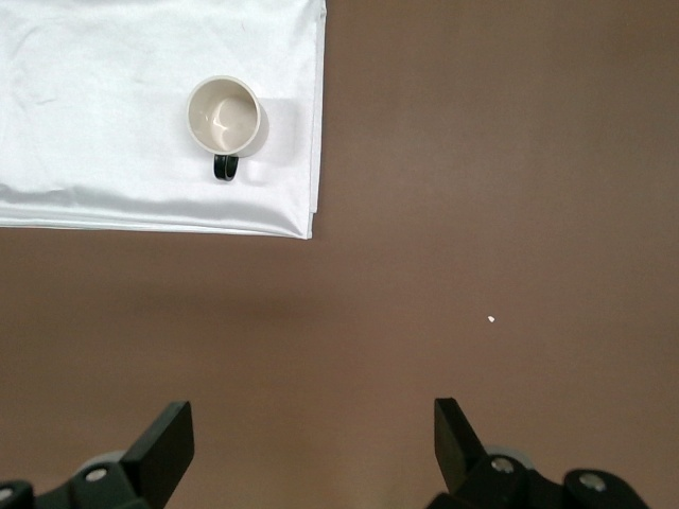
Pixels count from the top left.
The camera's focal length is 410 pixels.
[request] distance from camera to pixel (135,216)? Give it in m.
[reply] About 0.598 metres from the camera.
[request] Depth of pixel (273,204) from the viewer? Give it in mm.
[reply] Estimated at 591 millimetres.
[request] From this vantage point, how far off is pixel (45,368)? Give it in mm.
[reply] Its depth is about 641 millimetres.
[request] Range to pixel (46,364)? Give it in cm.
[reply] Somewhere near 64.0 centimetres.
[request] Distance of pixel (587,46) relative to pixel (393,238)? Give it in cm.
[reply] Straight line: 37.9 centimetres.
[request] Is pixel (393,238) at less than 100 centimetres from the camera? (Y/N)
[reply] Y
